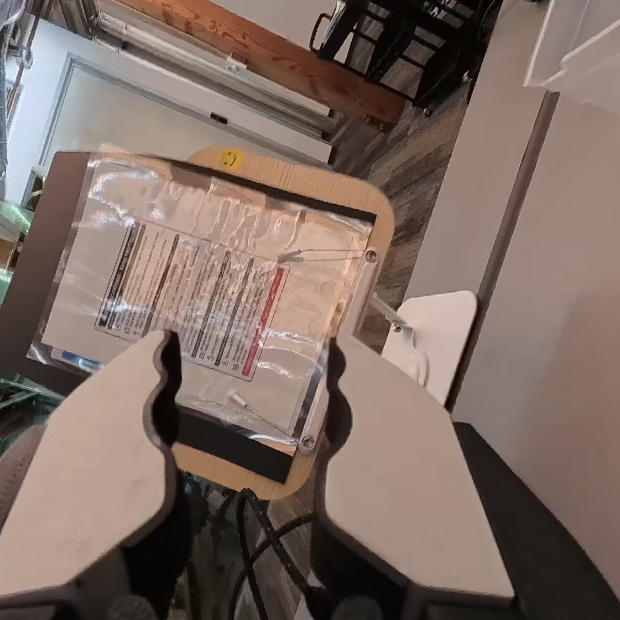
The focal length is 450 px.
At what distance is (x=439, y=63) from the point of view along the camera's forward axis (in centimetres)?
251.9

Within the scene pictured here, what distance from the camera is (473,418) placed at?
17.45 inches

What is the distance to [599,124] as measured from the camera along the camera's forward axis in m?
0.460

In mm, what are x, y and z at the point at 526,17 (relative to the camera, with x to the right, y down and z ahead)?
(261, -355, 658)

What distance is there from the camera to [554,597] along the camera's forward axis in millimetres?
62

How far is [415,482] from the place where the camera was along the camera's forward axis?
0.259 feet

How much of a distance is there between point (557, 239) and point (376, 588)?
1.459 feet

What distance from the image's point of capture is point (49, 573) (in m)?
0.054

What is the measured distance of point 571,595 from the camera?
0.063 metres

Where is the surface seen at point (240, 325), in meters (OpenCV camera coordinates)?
(-0.076, 0.022, 0.457)

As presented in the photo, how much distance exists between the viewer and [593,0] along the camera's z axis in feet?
1.372

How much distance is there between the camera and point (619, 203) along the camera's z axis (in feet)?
1.324

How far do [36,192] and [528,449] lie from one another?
4267 millimetres

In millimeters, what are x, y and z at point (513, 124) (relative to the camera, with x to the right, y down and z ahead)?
(226, -204, 587)

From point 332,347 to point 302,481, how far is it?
0.346 metres
